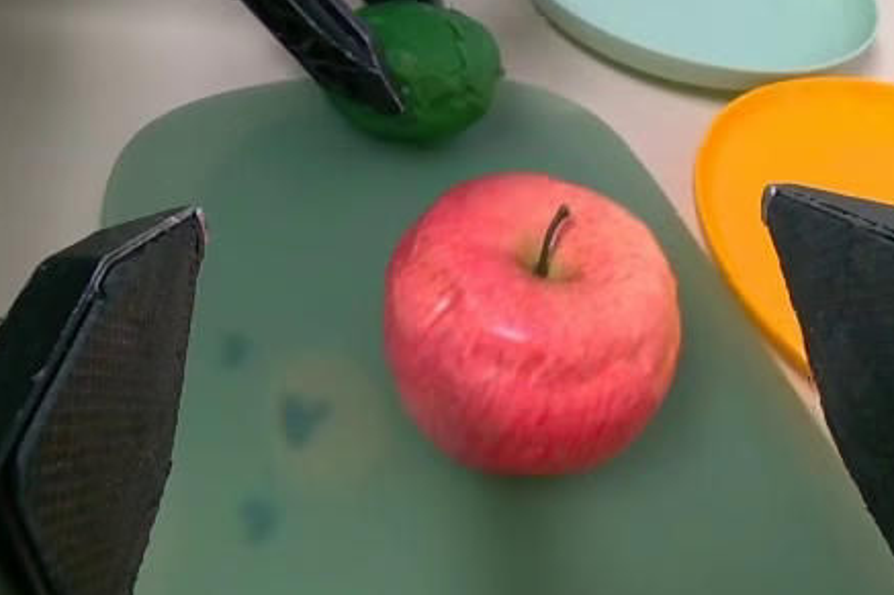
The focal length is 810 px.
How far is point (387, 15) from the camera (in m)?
0.289
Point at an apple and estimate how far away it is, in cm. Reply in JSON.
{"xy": [532, 322], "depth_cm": 18.1}
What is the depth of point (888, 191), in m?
0.329
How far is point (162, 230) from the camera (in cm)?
8.6
